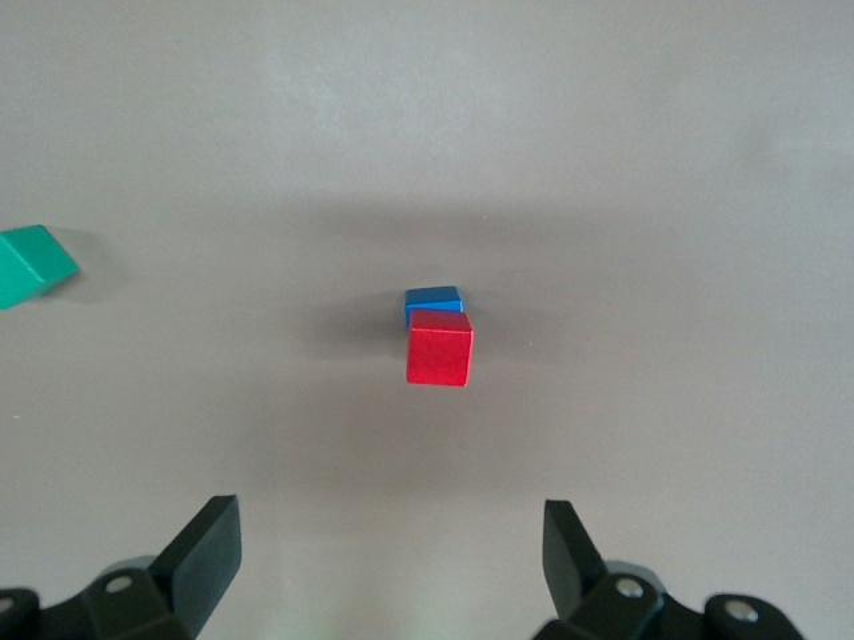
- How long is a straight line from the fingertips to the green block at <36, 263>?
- Around 42.4 centimeters
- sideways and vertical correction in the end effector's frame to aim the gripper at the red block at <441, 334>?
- Right 2.1 centimeters and up 2.3 centimeters
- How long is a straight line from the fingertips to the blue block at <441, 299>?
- Around 30.2 centimeters
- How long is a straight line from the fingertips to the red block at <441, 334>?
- Around 24.2 centimeters
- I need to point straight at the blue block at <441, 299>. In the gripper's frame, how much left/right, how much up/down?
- Right 2.3 centimeters and up 4.6 centimeters
